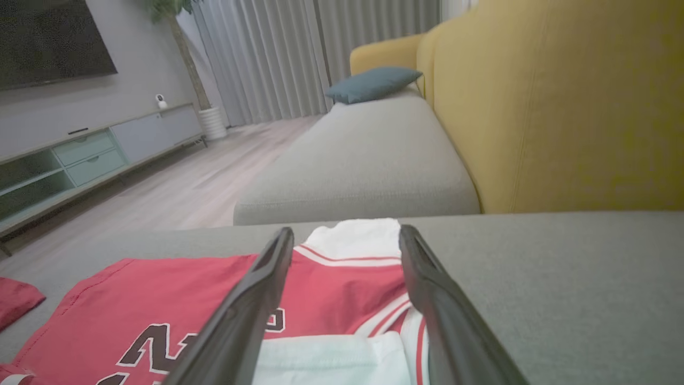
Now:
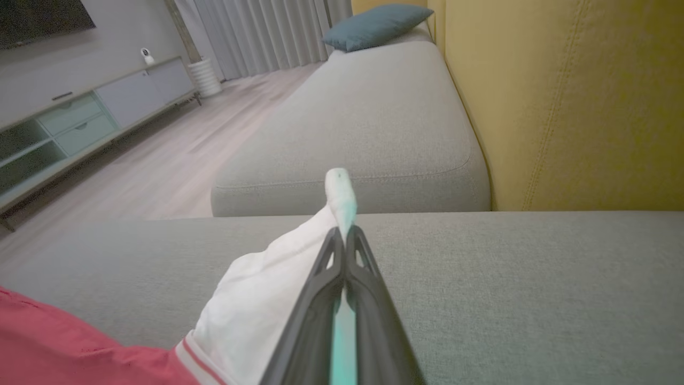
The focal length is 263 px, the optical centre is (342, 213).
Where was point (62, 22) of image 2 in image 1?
[87, 66]
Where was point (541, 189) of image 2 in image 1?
[519, 200]
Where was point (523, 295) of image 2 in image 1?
[510, 254]
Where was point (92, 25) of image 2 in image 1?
[114, 71]
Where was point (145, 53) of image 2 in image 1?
[159, 99]
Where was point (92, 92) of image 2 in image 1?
[107, 129]
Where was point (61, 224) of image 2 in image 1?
[62, 250]
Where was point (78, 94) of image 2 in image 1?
[93, 130]
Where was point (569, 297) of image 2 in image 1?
[543, 254]
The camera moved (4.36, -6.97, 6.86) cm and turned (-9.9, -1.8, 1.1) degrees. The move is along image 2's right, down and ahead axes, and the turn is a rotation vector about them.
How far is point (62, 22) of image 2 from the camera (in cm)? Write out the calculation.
In image 1: (87, 66)
Lens distortion: too large to triangulate
Estimated depth ≈ 182.7 cm
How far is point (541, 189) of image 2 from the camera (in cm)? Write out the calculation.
In image 1: (519, 200)
Lens distortion: small
With the camera's turn undone = (519, 200) rotated by (9.9, 1.8, -1.1) degrees = (535, 149)
Parallax in y = 149 - 189 = -40 px
Pixels from centre = 149 - 213 = -64 px
Depth = (focal length × move down - pixels from centre × move ahead) / parallax = (263 × (-6.97) - (-64) × 6.86) / (-40) = (-1833.11 - (-439.04)) / (-40) = -1394.07 / (-40) = 34.9 cm
